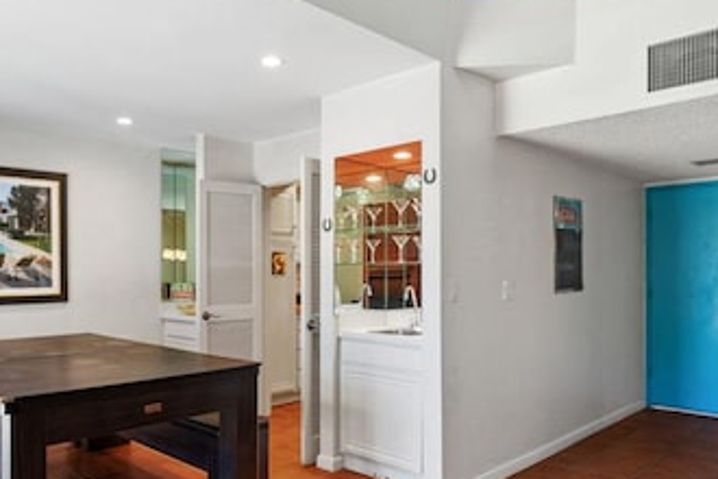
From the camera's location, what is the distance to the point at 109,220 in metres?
5.11

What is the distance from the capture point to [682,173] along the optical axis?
519 cm

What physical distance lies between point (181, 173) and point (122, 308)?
2.98m

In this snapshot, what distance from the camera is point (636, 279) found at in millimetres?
5631

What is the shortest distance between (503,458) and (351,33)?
261cm

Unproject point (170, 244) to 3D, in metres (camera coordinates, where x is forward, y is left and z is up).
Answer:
(7.82, 2.44, -0.08)

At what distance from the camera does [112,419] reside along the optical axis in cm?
245

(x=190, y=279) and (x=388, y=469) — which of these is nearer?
(x=388, y=469)

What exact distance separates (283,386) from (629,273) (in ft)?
10.9

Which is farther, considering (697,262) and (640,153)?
(697,262)

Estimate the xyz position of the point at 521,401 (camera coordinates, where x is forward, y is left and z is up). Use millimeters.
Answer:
(3943, -1017, -1039)

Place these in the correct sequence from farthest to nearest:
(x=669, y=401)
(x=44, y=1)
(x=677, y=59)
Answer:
(x=669, y=401) > (x=677, y=59) > (x=44, y=1)

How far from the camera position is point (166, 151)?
5601 millimetres

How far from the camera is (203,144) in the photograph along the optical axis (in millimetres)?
4994

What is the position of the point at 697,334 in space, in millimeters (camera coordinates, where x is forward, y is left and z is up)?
(5426, -2871, -825)

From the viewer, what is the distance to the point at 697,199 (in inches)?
217

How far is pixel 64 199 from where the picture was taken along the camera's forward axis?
481 cm

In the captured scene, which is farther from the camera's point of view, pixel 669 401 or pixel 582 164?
pixel 669 401

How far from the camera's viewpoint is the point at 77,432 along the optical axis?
235cm

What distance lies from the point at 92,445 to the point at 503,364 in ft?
9.29

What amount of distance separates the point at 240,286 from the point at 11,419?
2945 millimetres

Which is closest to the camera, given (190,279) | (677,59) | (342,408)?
(677,59)

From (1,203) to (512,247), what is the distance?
366cm
